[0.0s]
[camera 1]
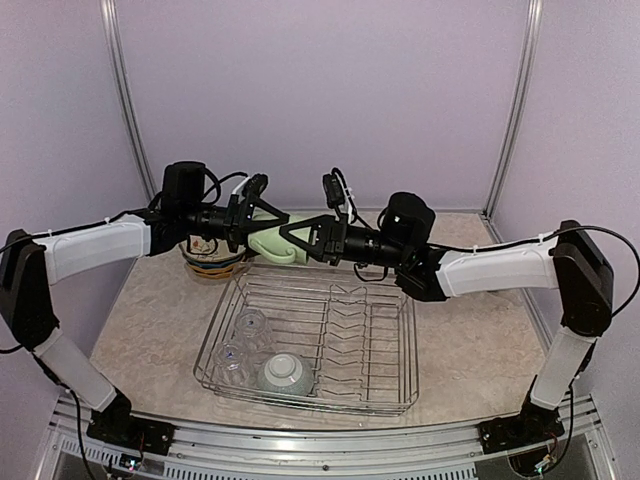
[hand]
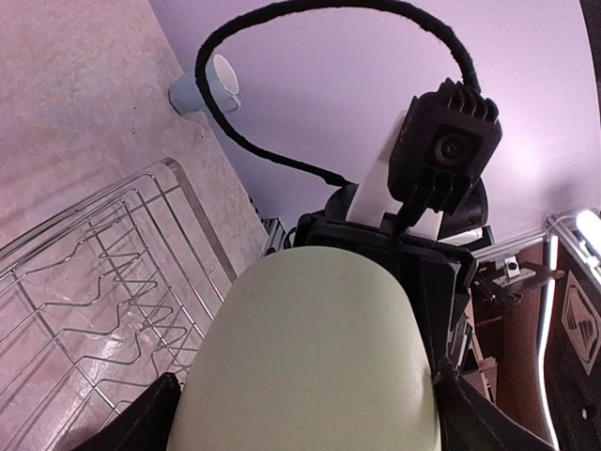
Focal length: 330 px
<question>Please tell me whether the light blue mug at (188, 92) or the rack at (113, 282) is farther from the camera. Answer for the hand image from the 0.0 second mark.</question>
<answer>light blue mug</answer>
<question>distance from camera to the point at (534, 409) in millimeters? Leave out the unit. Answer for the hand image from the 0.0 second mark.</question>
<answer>3277</answer>
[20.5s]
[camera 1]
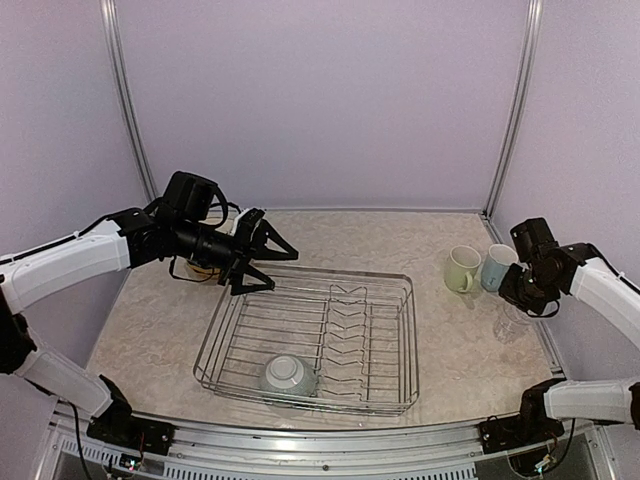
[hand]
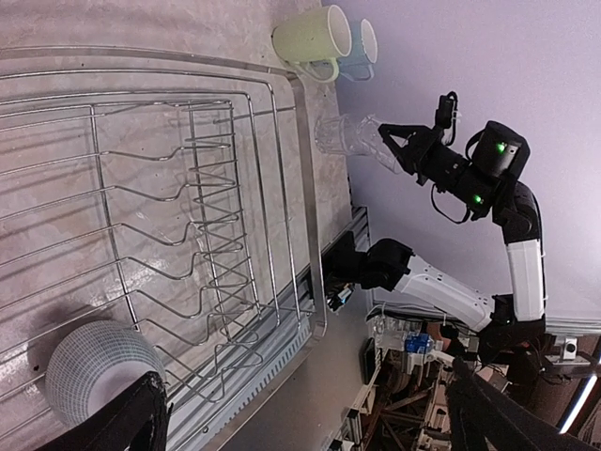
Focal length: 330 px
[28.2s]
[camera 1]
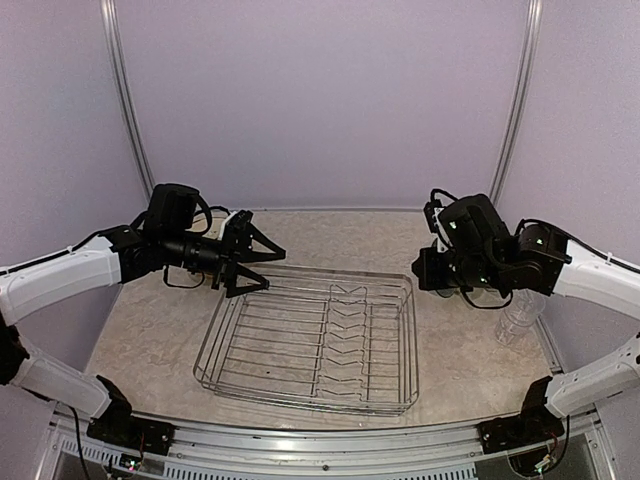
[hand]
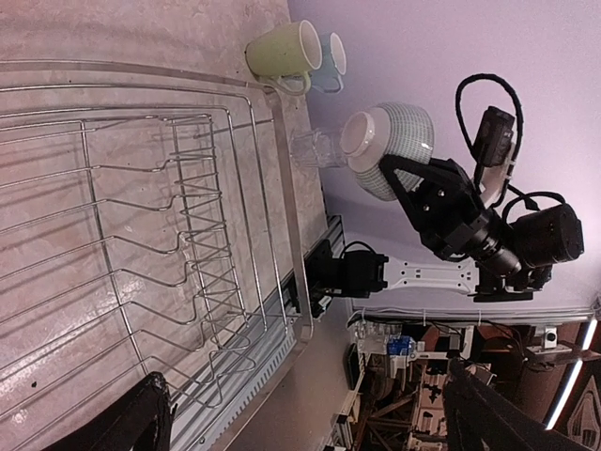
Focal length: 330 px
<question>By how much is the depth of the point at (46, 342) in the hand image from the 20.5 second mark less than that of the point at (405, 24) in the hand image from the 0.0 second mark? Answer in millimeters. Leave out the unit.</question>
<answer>361</answer>
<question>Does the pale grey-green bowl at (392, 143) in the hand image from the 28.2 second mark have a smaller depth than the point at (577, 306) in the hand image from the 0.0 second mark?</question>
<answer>Yes.</answer>
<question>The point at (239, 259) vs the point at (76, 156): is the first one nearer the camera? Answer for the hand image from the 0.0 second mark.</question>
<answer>No.</answer>
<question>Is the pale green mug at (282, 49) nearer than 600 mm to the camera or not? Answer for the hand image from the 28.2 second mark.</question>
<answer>Yes.</answer>
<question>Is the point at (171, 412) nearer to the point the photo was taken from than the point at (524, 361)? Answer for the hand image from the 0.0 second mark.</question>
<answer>Yes.</answer>
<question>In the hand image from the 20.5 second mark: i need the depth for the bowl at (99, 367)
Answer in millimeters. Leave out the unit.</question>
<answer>192</answer>
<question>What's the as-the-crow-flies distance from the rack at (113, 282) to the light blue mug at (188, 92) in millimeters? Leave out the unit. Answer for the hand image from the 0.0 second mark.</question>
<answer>355</answer>
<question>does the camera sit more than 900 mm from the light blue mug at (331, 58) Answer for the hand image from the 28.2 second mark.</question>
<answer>No.</answer>
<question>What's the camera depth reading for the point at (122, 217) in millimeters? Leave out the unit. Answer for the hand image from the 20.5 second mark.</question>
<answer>276</answer>
